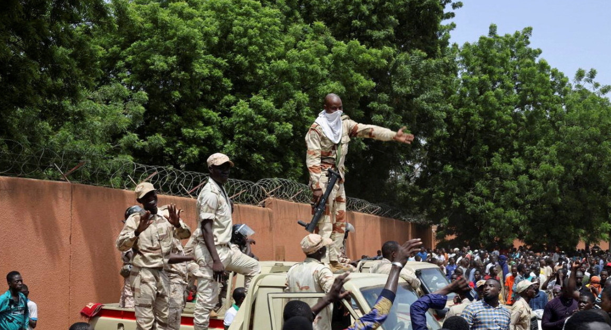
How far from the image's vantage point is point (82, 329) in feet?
17.2

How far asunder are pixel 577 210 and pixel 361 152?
450 inches

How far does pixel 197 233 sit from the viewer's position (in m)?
6.55

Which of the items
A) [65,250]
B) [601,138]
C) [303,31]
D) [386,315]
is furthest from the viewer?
[601,138]

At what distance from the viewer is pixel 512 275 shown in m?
16.0

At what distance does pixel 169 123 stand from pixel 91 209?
8177 millimetres

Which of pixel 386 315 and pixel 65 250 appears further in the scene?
pixel 65 250

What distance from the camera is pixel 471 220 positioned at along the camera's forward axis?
3344 centimetres

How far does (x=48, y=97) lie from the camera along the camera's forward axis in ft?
38.4

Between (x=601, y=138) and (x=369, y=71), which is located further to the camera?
(x=601, y=138)

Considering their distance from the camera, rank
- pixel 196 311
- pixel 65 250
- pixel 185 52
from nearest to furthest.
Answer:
pixel 196 311 → pixel 65 250 → pixel 185 52

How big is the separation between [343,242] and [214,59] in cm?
1187

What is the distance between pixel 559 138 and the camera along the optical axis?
3309 cm

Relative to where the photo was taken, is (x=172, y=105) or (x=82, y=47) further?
(x=172, y=105)

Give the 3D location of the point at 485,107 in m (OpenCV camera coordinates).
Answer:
(8.22, -2.62, 32.25)

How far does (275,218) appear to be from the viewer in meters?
17.0

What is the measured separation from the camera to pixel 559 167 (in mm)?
30469

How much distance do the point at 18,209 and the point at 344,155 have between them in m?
4.73

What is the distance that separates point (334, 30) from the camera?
26.7 m

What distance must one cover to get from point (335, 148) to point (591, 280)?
21.1 feet

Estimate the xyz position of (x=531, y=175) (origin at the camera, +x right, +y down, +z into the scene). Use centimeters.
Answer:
(1037, 48, 3244)

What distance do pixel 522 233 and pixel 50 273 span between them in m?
26.5

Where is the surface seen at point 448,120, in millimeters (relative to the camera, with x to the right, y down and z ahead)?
(6760, -2092, 33375)
